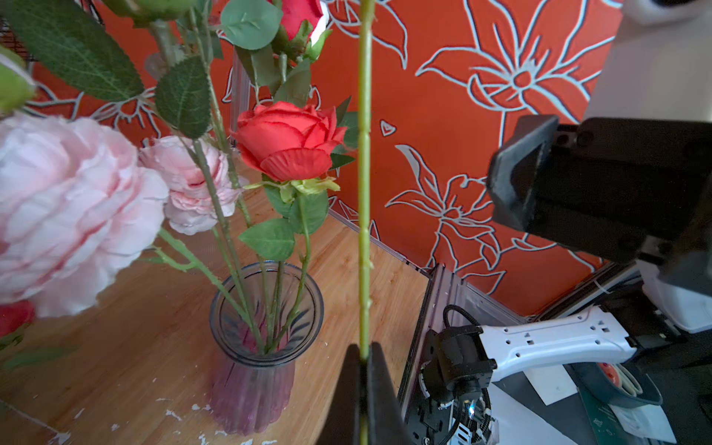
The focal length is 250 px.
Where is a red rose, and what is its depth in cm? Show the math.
Position in the image: (287, 138)
Edge pixels: (235, 136), (334, 147)
Size in the image = √((334 − 235)² + (147 − 136)²) = 100 px
True size ≈ 6.7 cm
Distance from the camera = focal length × true size ÷ size in the image = 250 × 6.7 ÷ 100 = 16.8 cm
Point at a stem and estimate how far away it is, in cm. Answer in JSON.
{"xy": [302, 212], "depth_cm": 21.3}
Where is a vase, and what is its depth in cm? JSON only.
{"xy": [236, 388], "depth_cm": 26.7}
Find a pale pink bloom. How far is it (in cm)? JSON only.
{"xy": [80, 201], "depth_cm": 8.9}
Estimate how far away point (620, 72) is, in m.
0.131
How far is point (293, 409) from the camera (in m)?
0.365
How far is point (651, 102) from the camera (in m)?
0.122
